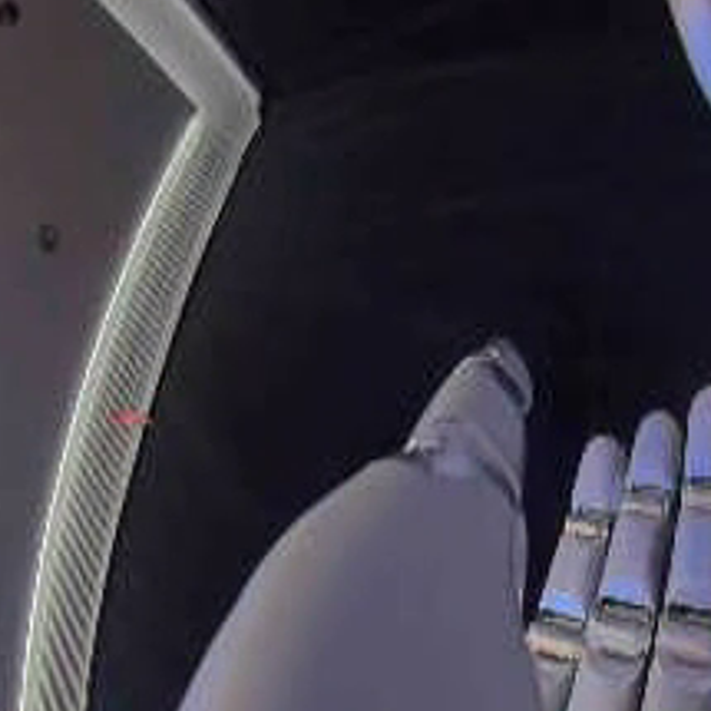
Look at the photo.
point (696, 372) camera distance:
51.8 cm.
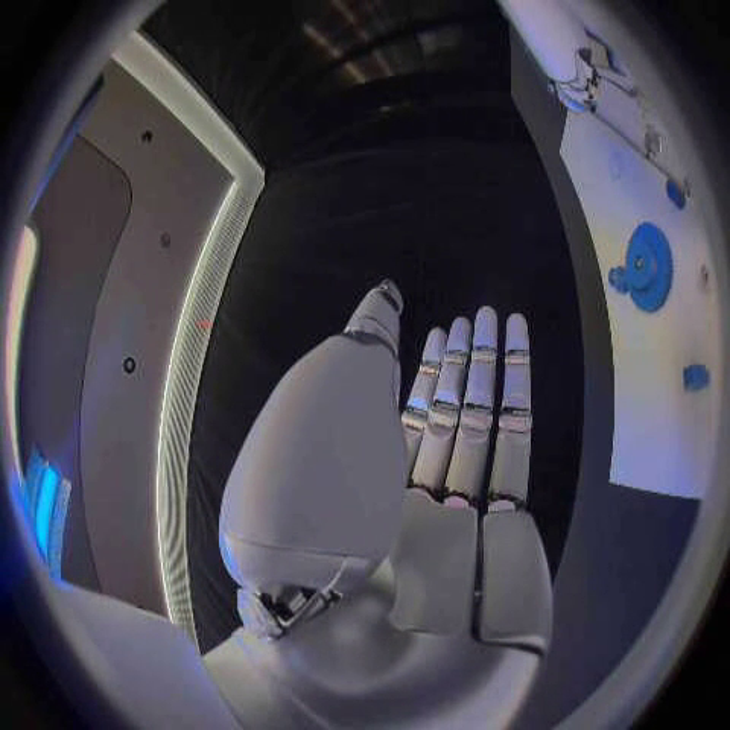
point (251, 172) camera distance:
123.4 cm.
